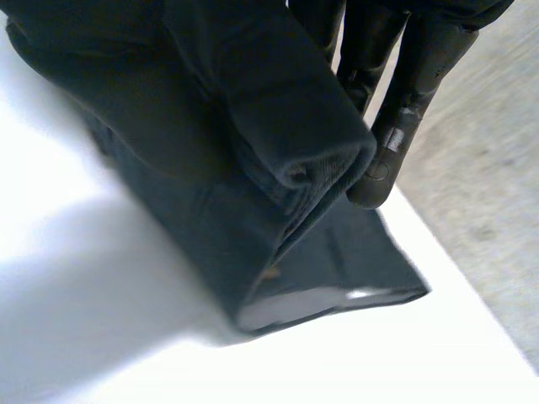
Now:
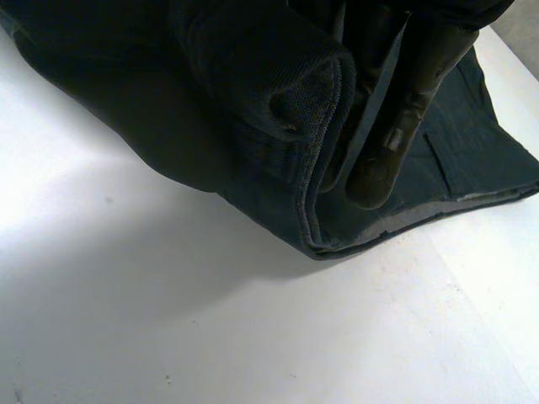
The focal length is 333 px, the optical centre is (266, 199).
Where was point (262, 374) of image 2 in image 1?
out of view
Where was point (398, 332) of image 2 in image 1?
out of view
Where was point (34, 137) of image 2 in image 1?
out of view
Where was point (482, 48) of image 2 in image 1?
hidden
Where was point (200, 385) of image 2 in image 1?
out of view
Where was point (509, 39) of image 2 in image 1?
[400, 185]
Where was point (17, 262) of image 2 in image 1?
out of view
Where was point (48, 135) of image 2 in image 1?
out of view
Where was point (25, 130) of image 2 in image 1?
out of view
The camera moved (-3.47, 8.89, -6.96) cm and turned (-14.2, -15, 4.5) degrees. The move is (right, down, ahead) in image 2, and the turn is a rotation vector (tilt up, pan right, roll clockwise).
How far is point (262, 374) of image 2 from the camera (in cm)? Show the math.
Match in image 1: out of view, so can't triangulate
Depth ~ 13.9 cm
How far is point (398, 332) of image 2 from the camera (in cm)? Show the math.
Match in image 1: out of view, so can't triangulate
Depth ~ 17.9 cm
